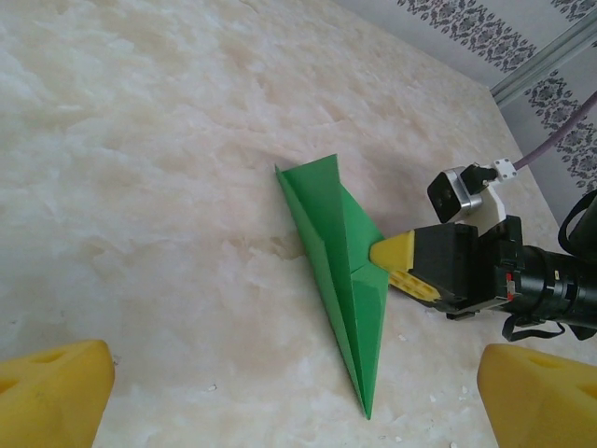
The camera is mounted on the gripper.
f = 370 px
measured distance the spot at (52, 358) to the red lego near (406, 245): Not in view.
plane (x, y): (340, 271)
